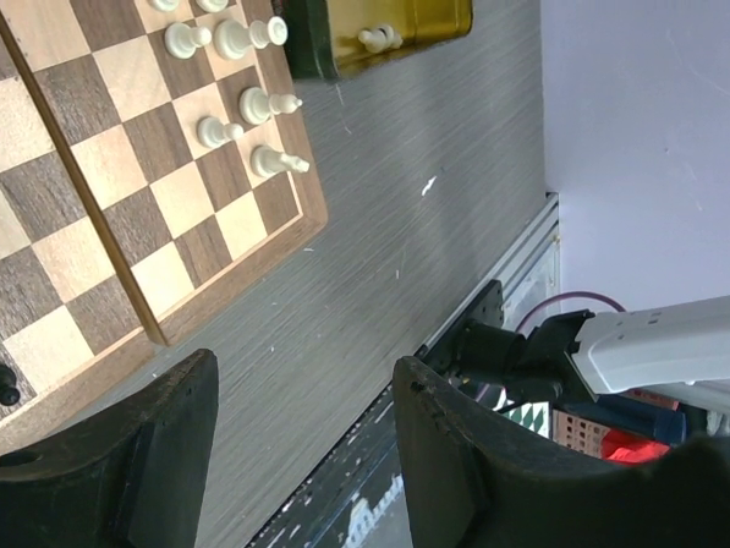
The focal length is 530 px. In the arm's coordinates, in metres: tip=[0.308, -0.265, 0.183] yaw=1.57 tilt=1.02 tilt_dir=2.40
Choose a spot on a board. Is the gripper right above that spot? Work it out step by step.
Board: pixel (162, 202)
Spot straight below the gripper: (82, 295)
Gap right in the image: about 0.043 m
Gap up in the image: about 0.041 m
Image right, in the arm's axes = (cos(yaw), sin(yaw)) = (cos(1.57), sin(1.57)) = (0.001, 1.000)
Image up, in the arm's axes = (-sin(yaw), cos(yaw)) = (-1.000, 0.001)
Move = gap right * image right + gap up * image up = 0.043 * (0.001, 1.000) + 0.041 * (-1.000, 0.001) = (-0.041, 0.043) m
Target = tip + move = (0.308, -0.265) + (-0.041, 0.043) = (0.267, -0.222) m
Length of the move = sqrt((-0.041)^2 + 0.043^2) = 0.059 m
Lined up (within 0.02 m)? 0.059 >= 0.02, so no
